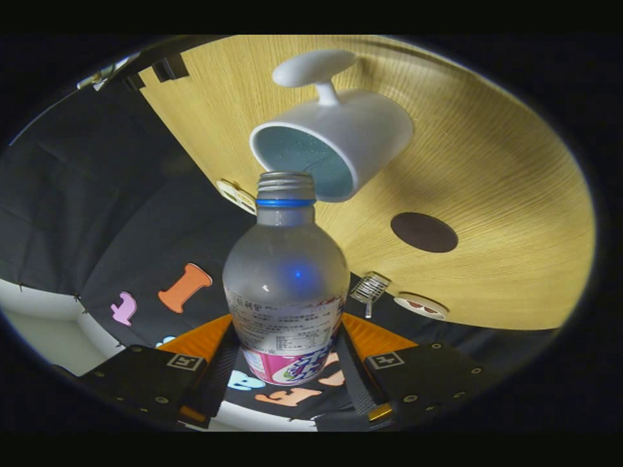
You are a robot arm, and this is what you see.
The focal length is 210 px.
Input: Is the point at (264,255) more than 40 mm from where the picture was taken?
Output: yes
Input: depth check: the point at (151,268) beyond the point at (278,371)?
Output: yes
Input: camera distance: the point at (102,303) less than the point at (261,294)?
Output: no
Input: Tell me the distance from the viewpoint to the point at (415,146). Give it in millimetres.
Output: approximately 124 mm
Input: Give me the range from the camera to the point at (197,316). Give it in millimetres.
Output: approximately 583 mm
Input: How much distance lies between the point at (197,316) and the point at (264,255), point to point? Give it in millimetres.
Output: approximately 684 mm
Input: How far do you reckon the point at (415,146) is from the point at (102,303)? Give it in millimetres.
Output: approximately 1038 mm
